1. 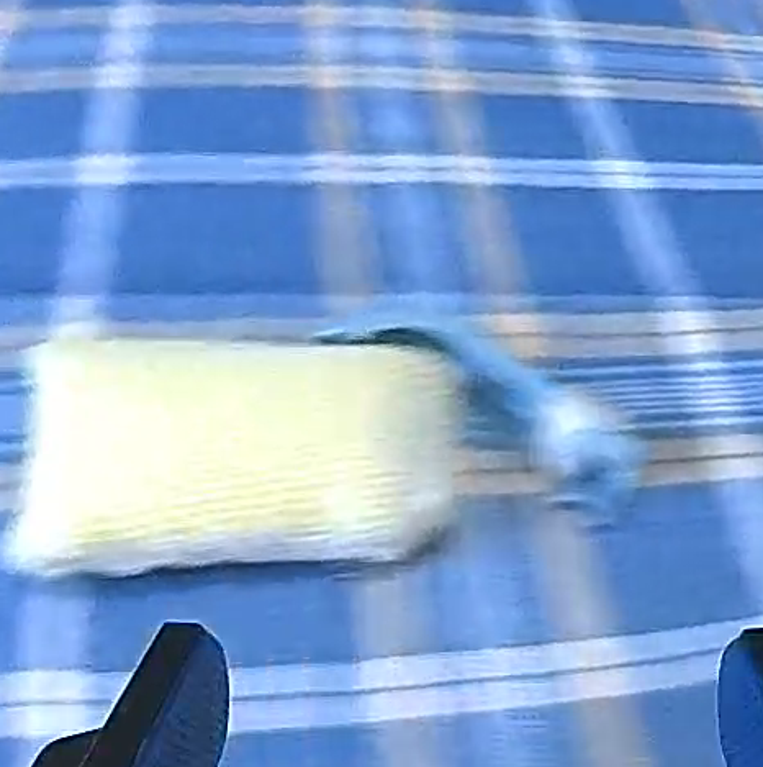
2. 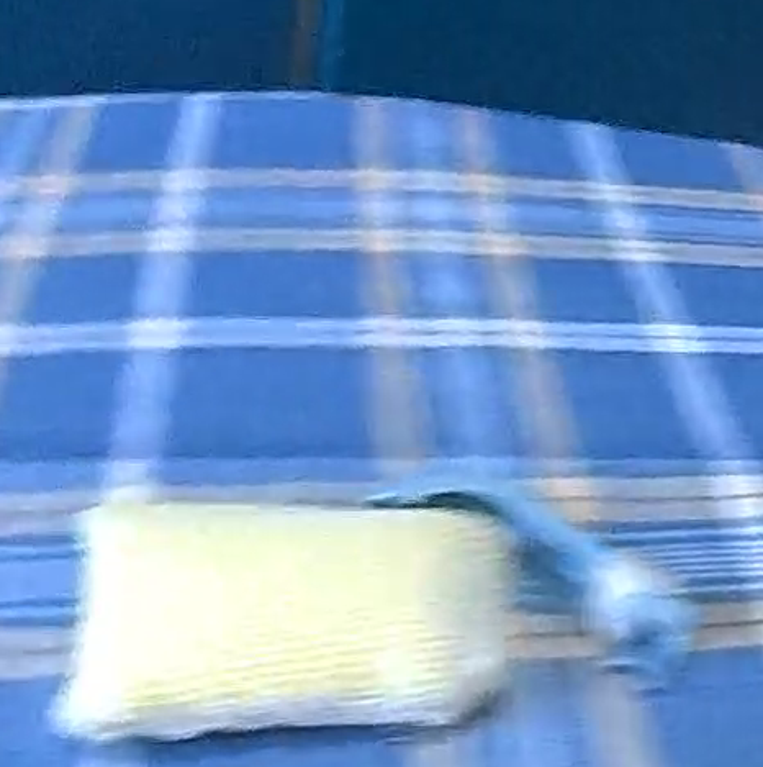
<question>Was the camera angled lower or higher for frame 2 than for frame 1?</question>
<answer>higher</answer>
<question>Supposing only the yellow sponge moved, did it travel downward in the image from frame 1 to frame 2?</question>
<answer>yes</answer>
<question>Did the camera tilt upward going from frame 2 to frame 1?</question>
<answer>no</answer>
